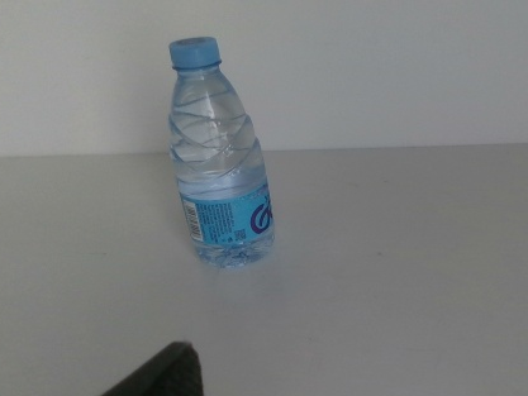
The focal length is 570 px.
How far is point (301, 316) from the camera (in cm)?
38.6
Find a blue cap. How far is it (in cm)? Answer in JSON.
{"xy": [195, 51], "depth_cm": 36.3}
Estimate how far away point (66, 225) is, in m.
0.53
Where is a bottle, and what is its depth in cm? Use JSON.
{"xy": [217, 160], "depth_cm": 38.5}
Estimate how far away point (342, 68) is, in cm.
60.0
